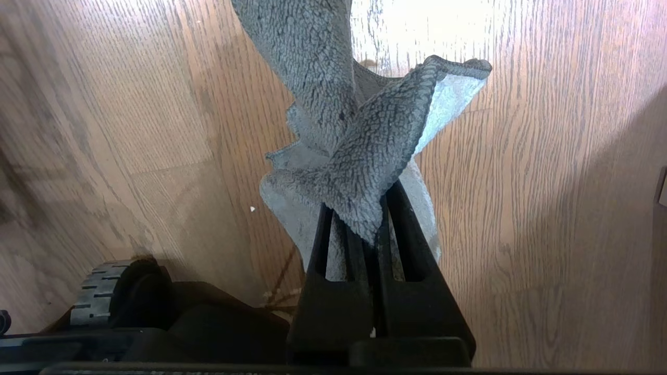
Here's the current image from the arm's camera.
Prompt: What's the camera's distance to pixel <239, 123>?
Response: The camera is 44.6 centimetres from pixel <239, 123>.

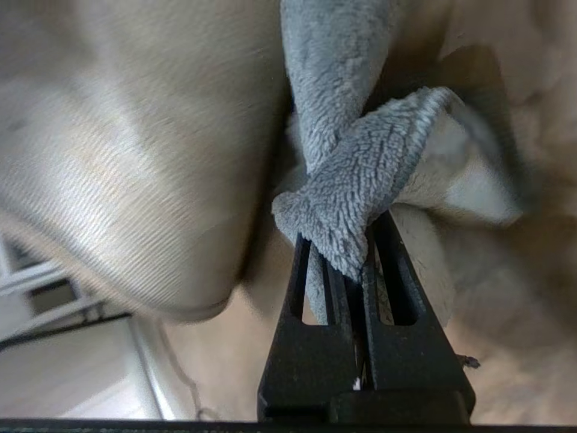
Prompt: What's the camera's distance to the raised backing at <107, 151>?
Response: The camera is 23.4 centimetres from the raised backing at <107, 151>.

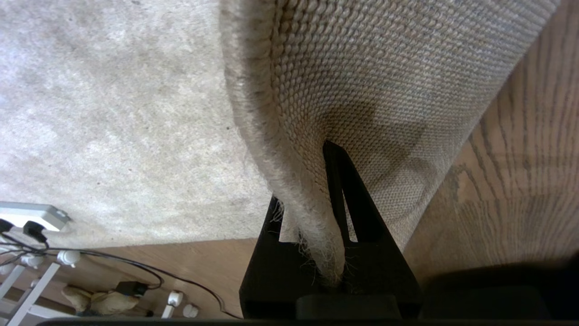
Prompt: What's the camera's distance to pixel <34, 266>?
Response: The camera is 94.3 centimetres from pixel <34, 266>.

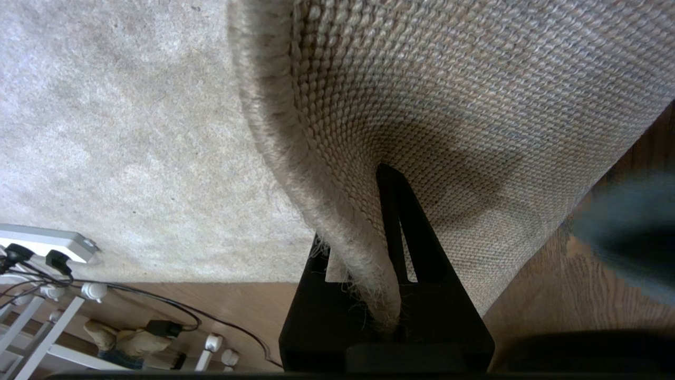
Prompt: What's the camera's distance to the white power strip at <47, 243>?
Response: The camera is 60.8 centimetres from the white power strip at <47, 243>.

